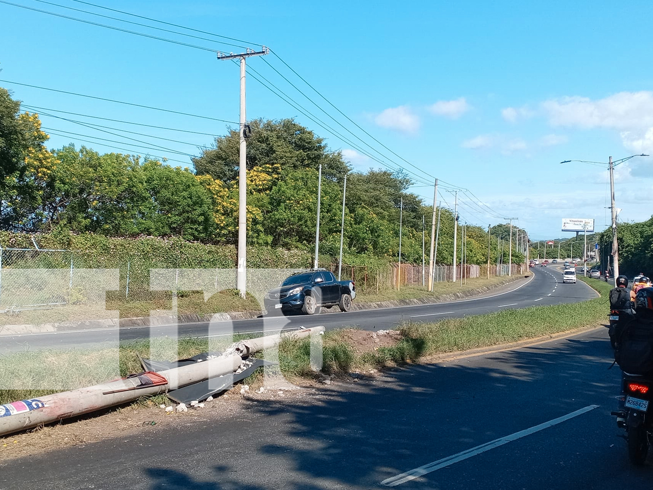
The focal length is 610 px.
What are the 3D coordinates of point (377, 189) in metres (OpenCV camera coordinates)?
(4.95, -5.36, 59.43)

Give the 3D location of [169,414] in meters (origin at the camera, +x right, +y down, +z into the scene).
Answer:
(-1.98, 2.14, 7.71)

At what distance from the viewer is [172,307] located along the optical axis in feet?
72.1

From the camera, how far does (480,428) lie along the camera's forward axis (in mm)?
7137

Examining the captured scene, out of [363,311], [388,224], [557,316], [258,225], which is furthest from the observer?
[388,224]

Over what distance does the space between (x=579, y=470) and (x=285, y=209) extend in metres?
31.7

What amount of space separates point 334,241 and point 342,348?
1104 inches

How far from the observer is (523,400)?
8.79 m

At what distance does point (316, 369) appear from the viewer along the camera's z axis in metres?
10.2

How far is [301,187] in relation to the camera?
38.3 m

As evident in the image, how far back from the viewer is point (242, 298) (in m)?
24.3

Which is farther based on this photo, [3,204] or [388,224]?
[388,224]

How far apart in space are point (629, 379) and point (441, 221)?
70.5m

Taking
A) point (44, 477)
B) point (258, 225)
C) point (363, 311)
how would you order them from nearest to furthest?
point (44, 477) → point (363, 311) → point (258, 225)

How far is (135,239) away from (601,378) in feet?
58.4

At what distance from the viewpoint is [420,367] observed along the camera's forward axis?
1148 centimetres

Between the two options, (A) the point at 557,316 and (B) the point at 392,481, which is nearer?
(B) the point at 392,481

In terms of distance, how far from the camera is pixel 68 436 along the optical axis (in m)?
6.58

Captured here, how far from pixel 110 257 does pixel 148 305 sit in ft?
7.16

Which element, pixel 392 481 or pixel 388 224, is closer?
pixel 392 481

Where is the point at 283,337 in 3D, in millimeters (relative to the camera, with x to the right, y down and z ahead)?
(-792, 1696, 11215)

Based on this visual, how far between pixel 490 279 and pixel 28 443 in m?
74.7

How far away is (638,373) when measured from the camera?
5982 mm
